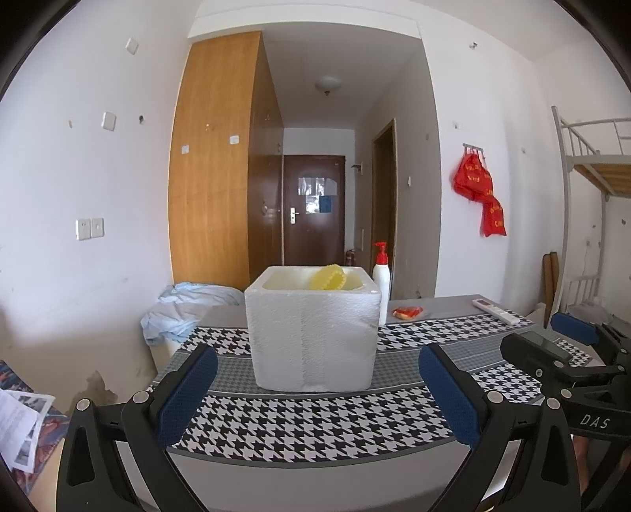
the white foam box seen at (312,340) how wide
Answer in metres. 0.17 metres
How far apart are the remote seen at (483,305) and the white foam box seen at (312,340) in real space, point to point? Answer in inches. 24 inches
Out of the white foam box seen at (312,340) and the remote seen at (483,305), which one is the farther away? The remote
